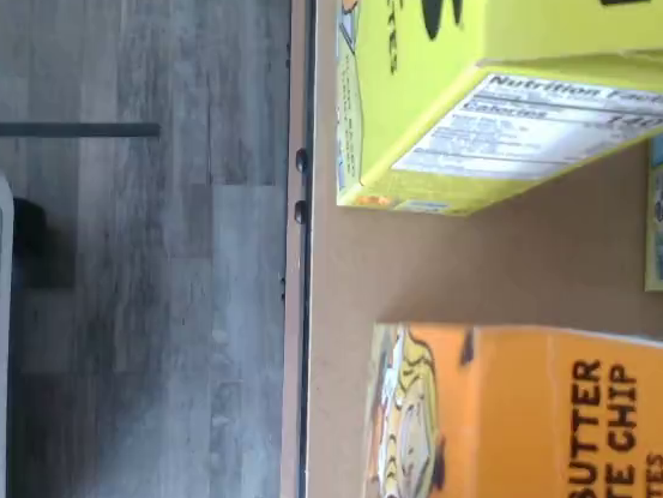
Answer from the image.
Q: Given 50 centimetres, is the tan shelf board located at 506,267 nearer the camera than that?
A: yes
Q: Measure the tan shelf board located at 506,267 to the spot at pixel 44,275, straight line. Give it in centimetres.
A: About 81 centimetres, straight-line.
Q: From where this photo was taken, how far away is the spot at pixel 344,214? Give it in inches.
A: It's roughly 10 inches from the lens.
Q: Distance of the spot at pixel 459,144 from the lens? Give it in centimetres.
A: That's 16 centimetres.
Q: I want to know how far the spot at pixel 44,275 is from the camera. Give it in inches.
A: I'd say 37 inches.
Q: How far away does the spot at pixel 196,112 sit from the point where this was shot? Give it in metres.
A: Maybe 0.98 metres.
